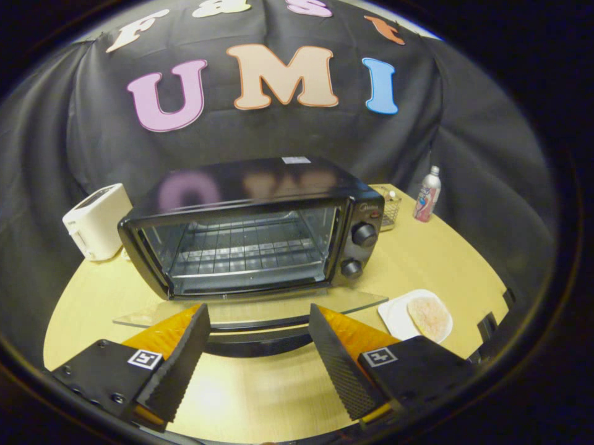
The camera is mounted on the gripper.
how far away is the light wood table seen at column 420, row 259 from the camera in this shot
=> 0.409 m
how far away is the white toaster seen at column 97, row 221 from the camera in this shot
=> 0.307 m
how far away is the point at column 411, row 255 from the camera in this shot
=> 0.422 m
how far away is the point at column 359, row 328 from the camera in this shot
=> 0.101 m
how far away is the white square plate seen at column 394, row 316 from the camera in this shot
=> 0.276 m
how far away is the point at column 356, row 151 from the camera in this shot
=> 0.719 m
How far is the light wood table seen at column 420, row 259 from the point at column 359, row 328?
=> 0.401 m
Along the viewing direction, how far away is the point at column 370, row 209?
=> 0.235 m
